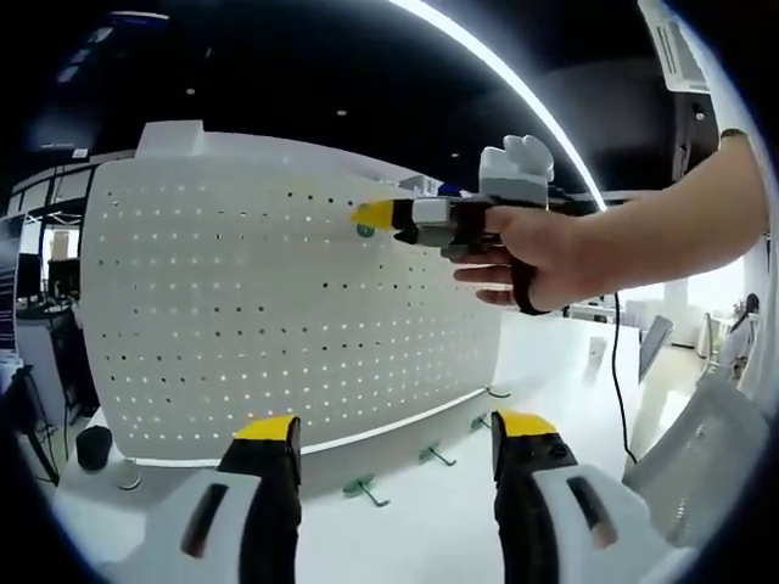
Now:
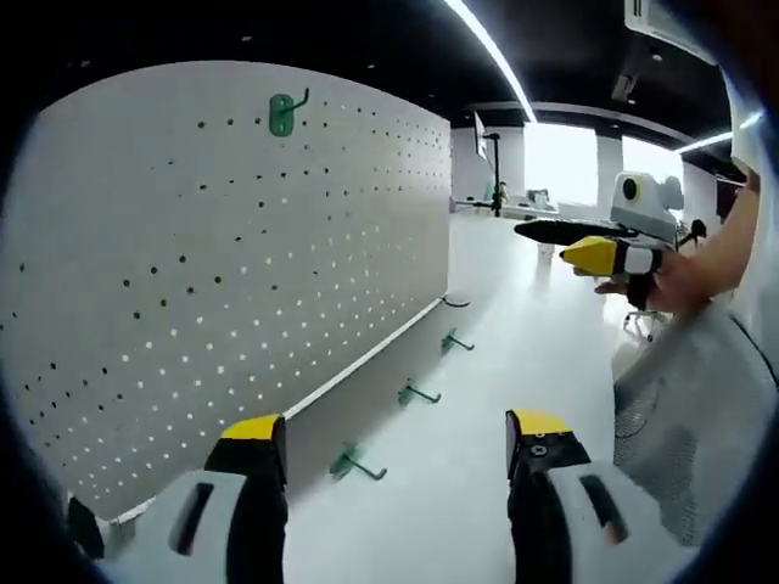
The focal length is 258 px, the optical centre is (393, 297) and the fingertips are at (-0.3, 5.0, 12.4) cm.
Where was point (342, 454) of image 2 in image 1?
[357, 480]
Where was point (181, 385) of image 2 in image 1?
[234, 393]
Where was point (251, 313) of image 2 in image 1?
[303, 362]
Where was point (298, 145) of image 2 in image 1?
[378, 244]
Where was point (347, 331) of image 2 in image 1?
[379, 399]
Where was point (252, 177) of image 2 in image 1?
[338, 263]
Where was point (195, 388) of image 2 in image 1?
[243, 399]
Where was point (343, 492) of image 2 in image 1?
[349, 508]
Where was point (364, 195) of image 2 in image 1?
[422, 289]
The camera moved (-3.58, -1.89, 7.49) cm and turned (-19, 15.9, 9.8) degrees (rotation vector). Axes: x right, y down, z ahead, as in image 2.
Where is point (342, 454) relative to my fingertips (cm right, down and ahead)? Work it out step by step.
Same point in image 1: (357, 480)
Lens distortion: too large to triangulate
Depth ≈ 20.8 cm
Right of the camera ≈ -4.8 cm
Down from the camera ≈ 15.0 cm
From the fingertips = (right, down, depth) - fingertips = (-4.8, 15.0, 20.8) - (-0.3, 5.0, 12.4) = (-4.5, 10.0, 8.4) cm
Is that point where the fingertips would close? no
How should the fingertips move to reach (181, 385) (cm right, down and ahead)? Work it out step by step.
Same point in image 1: (234, 393)
Lens distortion: too large to triangulate
Depth ≈ 15.4 cm
Right of the camera ≈ -18.0 cm
Down from the camera ≈ 7.5 cm
From the fingertips = (right, down, depth) - fingertips = (-18.0, 7.5, 15.4) - (-0.3, 5.0, 12.4) = (-17.7, 2.5, 3.0) cm
Is that point where the fingertips would close? no
